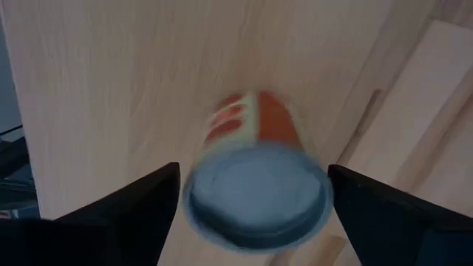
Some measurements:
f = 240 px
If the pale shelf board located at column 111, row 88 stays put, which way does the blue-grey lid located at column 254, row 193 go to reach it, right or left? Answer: left
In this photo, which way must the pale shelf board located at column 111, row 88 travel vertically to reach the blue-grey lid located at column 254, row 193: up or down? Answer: down
